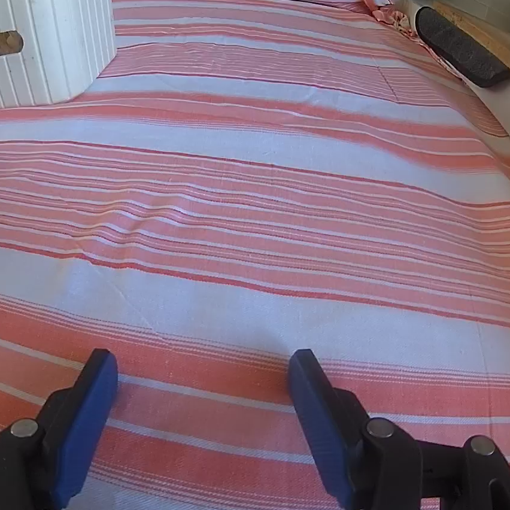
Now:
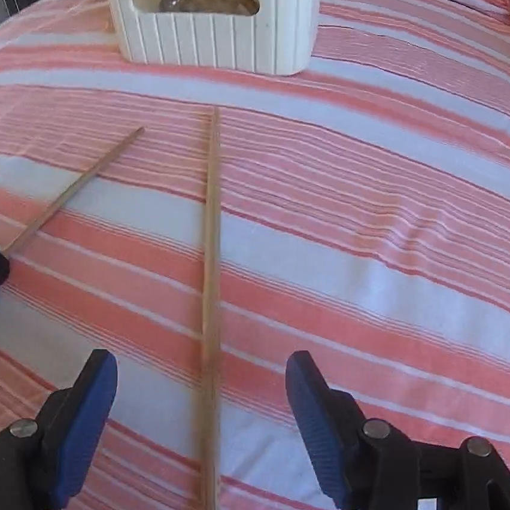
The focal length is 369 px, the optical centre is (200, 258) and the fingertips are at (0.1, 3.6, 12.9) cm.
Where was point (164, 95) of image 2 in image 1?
out of view
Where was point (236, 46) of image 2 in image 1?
[13, 84]
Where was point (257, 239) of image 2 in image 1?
out of view
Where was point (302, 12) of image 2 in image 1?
[65, 39]
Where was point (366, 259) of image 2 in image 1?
[71, 260]
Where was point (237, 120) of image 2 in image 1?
out of view
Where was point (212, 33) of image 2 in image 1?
out of view
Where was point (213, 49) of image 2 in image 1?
out of view
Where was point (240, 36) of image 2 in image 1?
[15, 74]
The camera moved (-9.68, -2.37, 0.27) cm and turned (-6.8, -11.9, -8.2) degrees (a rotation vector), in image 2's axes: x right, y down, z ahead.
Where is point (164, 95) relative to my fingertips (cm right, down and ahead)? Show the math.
Same point in image 1: out of view, so can't triangulate
Depth by eye: about 24.1 cm
Right of the camera: about -2.5 cm
Down from the camera: about -11.5 cm
Offset = (right, down, depth) - fingertips = (-2.5, -11.5, 24.1) - (0.1, 3.6, 12.9) = (-2.6, -15.1, 11.2) cm
Is that point where the fingertips would close? no
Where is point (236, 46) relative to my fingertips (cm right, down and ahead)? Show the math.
Same point in image 1: (13, 84)
Lens distortion: too large to triangulate
Depth by eye: about 23.5 cm
Right of the camera: about 2.6 cm
Down from the camera: about -15.4 cm
Offset = (right, down, depth) - fingertips = (2.6, -15.4, 23.5) - (0.1, 3.6, 12.9) = (2.5, -19.0, 10.6) cm
Is that point where the fingertips would close? no
